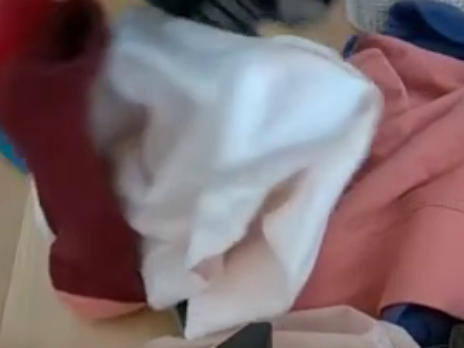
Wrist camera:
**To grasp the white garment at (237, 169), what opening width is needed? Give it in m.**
The white garment at (237, 169): about 0.090 m.

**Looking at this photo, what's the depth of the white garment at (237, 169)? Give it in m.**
About 0.206 m from the camera.

